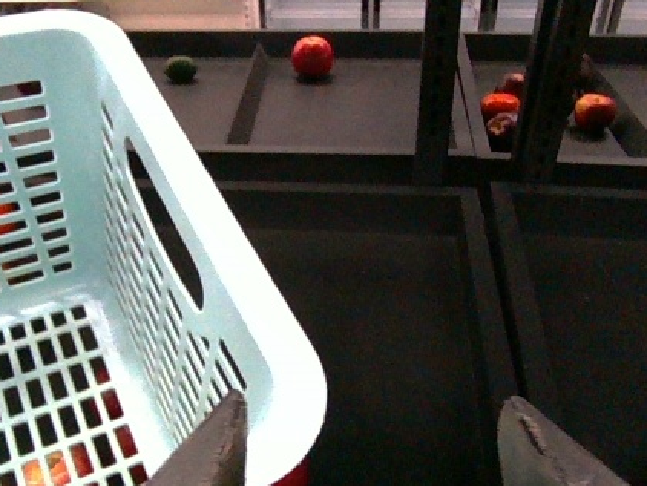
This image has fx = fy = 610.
lens-to-point at column 28, row 333 distance (inches)	15.9
the point at column 43, row 465 depth beyond the point at column 258, row 469 (inches)	7.0
line length the point at column 285, row 400 to the point at column 43, row 465 (inches)	9.2
the point at column 285, row 400 depth (inches)	7.5
depth to the point at column 491, row 118 (inches)	43.3
the point at column 540, row 180 distance from lens (inches)	34.0
depth reading for the point at column 192, row 402 (inches)	11.8
the point at column 491, row 118 to the point at column 258, row 469 straight line (inches)	40.2
